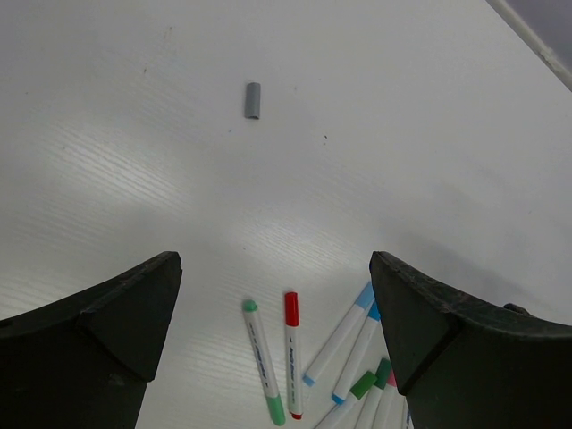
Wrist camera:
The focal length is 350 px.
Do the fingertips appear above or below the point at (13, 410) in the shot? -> Above
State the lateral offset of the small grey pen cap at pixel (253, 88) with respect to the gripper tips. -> Left: 2.5 centimeters
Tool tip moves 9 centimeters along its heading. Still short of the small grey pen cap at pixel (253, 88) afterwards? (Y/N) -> Y
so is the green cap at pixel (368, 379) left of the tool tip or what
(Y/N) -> N
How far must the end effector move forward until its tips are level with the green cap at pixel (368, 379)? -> 1.7 centimeters
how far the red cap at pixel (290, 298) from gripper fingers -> 18.7 centimeters
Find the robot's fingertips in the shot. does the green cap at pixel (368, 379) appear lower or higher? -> Lower
